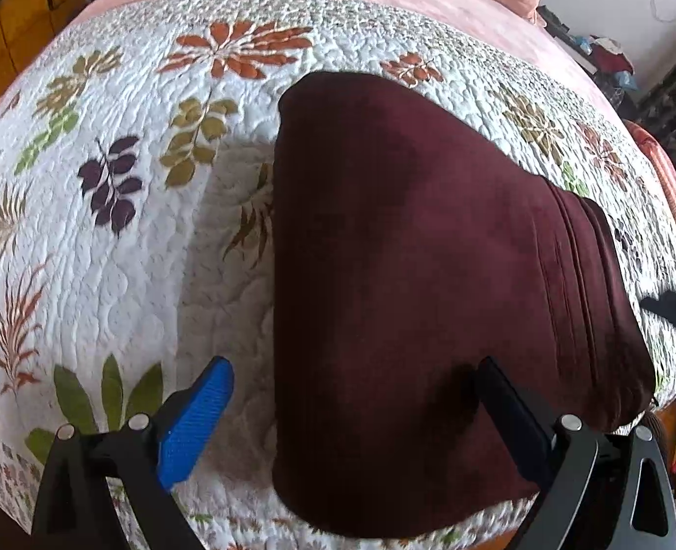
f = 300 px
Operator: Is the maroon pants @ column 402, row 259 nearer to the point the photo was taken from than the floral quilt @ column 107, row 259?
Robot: yes
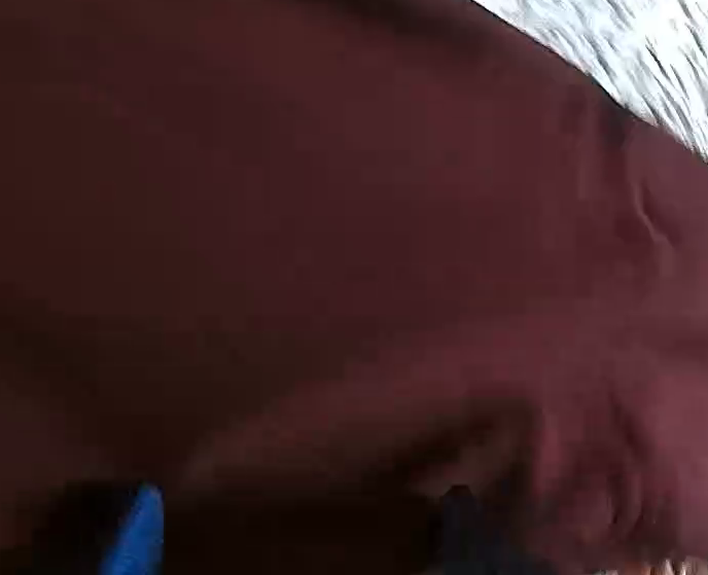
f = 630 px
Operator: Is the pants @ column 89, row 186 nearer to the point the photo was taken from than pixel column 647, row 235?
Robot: yes
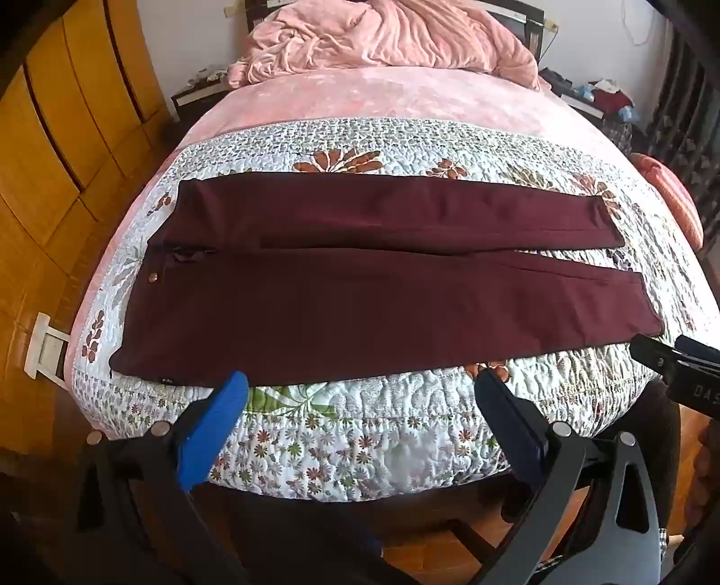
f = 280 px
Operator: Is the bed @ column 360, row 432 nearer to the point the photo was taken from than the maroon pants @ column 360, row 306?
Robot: yes
